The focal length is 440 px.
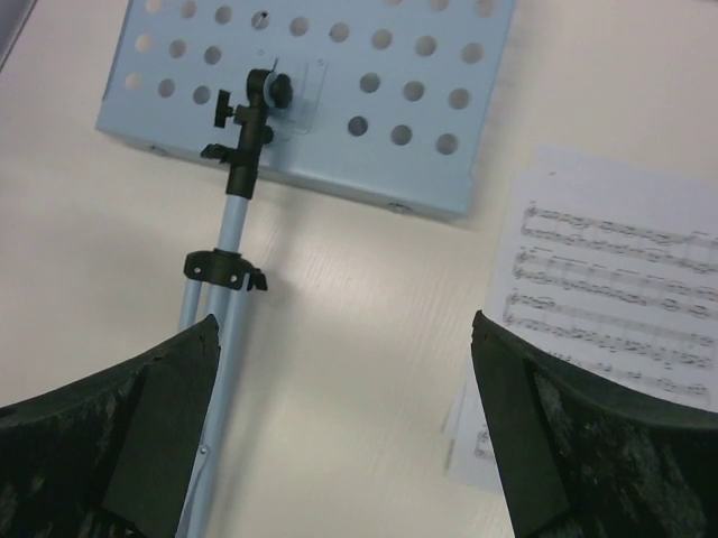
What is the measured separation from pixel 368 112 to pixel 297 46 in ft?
0.344

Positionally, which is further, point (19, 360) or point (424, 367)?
point (19, 360)

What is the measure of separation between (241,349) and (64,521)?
15.27 inches

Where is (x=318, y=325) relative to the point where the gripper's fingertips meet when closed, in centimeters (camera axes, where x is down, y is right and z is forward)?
(3.4, -3.8, 29.1)

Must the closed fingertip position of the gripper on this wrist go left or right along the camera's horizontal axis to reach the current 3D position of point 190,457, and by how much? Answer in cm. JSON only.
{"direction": "left", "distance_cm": 4.2}

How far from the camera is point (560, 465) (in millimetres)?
84

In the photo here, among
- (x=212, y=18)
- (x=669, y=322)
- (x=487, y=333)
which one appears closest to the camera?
(x=487, y=333)

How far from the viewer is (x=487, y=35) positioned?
40.4cm

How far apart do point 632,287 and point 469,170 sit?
7.15 inches

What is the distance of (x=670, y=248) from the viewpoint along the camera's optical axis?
395mm

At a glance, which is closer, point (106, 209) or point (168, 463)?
point (168, 463)

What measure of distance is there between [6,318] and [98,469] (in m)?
0.559

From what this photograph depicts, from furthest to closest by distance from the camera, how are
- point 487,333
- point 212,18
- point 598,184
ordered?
point 212,18
point 598,184
point 487,333

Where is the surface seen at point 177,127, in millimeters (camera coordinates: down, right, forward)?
(-150, -191, 454)

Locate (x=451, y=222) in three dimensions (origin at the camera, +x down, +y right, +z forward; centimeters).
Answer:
(-4.8, 8.8, 43.4)

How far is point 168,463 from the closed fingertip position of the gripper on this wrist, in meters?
0.065

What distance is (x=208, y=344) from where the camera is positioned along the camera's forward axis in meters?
0.137

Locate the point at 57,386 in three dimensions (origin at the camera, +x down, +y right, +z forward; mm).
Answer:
(126, -335, 479)

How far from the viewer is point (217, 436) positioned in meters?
0.410

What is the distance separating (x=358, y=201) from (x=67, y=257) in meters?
0.344

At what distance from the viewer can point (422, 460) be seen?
40.3 centimetres

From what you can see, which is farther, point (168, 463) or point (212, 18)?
point (212, 18)

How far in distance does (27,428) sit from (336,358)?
0.373 meters

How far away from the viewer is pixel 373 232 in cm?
44.6

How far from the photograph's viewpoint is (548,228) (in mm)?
417

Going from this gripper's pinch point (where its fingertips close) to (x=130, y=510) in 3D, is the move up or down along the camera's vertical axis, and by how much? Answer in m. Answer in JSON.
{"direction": "down", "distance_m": 0.030}

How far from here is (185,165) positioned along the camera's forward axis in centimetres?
49.7
